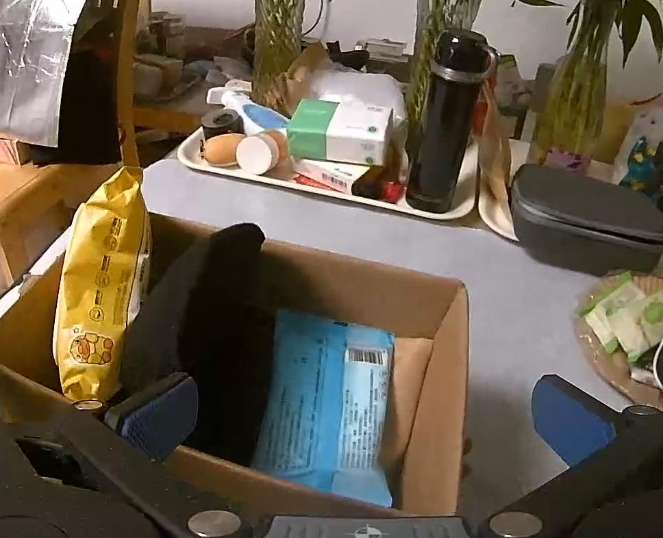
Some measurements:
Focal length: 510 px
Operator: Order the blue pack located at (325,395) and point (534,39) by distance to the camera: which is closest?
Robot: blue pack located at (325,395)
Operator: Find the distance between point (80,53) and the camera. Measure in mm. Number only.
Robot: 789
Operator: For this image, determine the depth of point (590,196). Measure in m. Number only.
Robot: 0.582
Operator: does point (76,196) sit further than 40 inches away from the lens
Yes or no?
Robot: no
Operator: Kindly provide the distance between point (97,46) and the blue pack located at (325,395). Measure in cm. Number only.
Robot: 83.7
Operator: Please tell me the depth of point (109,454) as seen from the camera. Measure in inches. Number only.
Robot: 2.9
